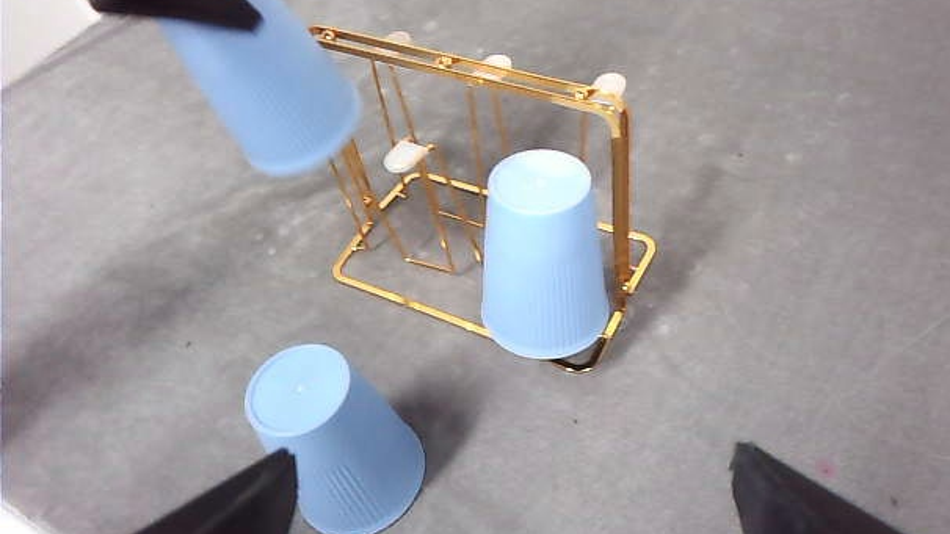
Operator: What two moves in the plane perpendicular to the gripper's axis would put the TCP in line with the upside-down blue cup at (268,75)? [m] Leave out the unit. Use signs: + is right and up.
Robot: -0.127, 0.048
Operator: Determine the axial distance between the fingertips and the gold cupholder at (472,75). [m] Leave out the unit.
Robot: 0.319
Operator: Lateral offset, tool tip to the gold cupholder at (472,75)? [m] Leave out the unit. Positive means right.
Robot: -0.024
Operator: distance from camera to the upside-down blue cup at (268,75)? [m] Leave out the unit.
Robot: 0.365
